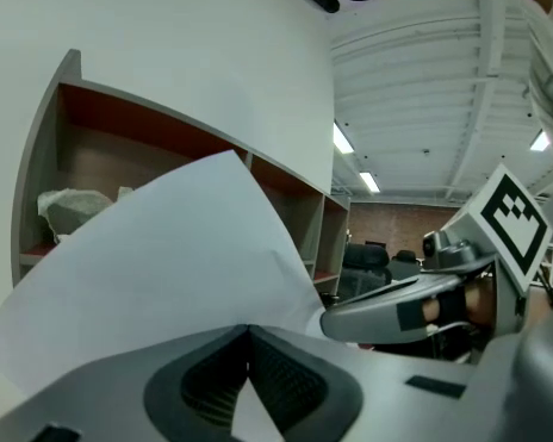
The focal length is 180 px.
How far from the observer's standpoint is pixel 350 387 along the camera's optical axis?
1.65 inches

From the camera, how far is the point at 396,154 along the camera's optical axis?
2979mm

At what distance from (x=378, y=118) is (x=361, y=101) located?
40.8 centimetres

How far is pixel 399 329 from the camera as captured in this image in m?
0.095

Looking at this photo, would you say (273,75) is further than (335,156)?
No

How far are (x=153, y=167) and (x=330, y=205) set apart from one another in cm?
59.8

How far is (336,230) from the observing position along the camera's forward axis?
76.7 cm

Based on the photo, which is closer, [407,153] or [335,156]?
[407,153]

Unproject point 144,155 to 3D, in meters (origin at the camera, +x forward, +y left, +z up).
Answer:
(0.283, 0.248, 0.134)

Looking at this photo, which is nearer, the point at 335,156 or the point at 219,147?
the point at 219,147

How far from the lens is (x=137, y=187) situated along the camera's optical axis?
27.7 centimetres

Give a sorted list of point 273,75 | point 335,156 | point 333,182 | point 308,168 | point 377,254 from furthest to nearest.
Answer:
point 333,182 > point 335,156 > point 377,254 > point 308,168 > point 273,75

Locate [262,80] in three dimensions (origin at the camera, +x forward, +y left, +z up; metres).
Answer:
(0.523, 0.031, 0.469)

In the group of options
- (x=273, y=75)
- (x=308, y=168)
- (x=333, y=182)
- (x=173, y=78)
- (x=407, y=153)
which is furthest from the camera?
(x=333, y=182)

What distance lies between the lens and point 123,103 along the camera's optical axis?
0.159 m

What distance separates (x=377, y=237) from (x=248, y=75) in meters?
5.409

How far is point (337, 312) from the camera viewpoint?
12.5 centimetres

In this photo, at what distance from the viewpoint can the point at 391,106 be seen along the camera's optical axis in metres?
1.932

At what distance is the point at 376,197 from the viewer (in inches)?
199.40

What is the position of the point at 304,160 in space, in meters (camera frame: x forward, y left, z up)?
(0.710, -0.114, 0.242)

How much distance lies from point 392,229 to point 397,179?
4.804 ft

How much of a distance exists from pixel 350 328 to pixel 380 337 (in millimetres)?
22

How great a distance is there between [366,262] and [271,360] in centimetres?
137.2
